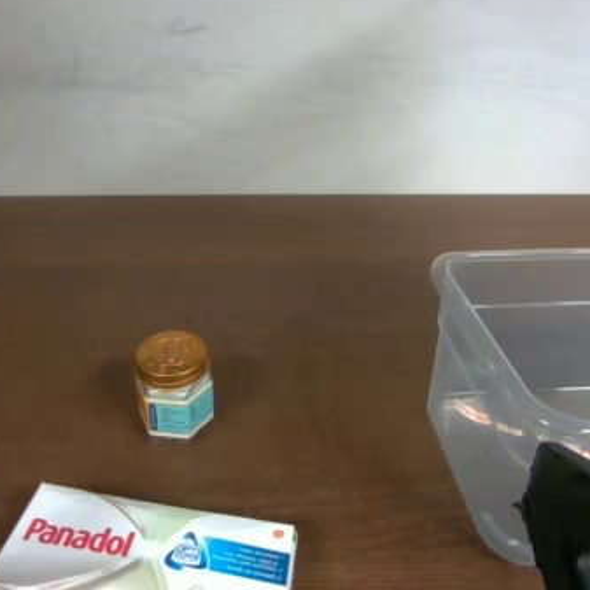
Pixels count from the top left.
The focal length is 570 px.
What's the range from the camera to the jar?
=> 30.9 cm
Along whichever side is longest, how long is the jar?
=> 6.0 cm
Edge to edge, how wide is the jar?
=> 4.1 cm
